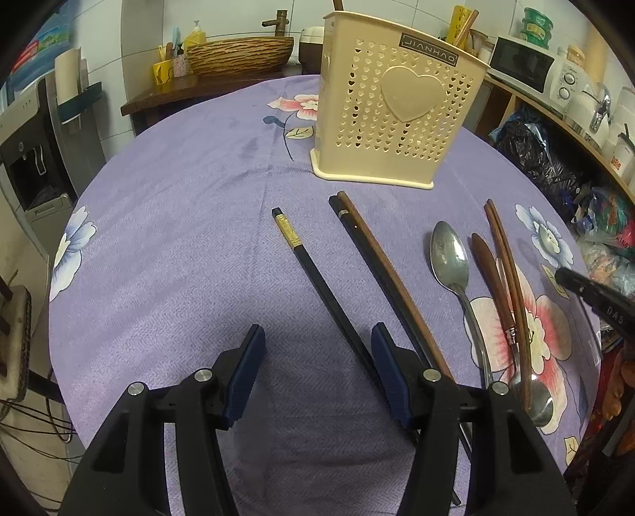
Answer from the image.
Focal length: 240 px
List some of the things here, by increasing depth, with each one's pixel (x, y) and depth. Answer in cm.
brown wooden chopstick: [427, 349], 12.7 cm
black chopstick: [390, 290], 14.7 cm
beige plastic basket: [394, 98], 15.2 cm
metal spoon: [449, 264], 15.6 cm

